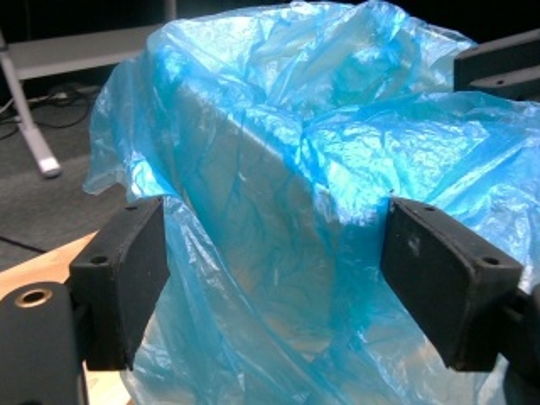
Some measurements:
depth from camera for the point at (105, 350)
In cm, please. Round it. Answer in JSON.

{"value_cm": 7}

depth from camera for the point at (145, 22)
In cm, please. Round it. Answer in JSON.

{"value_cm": 183}

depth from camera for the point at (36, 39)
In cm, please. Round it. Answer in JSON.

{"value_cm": 155}

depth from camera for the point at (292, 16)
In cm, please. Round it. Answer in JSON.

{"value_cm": 22}

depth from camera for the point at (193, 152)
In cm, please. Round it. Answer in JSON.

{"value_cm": 12}

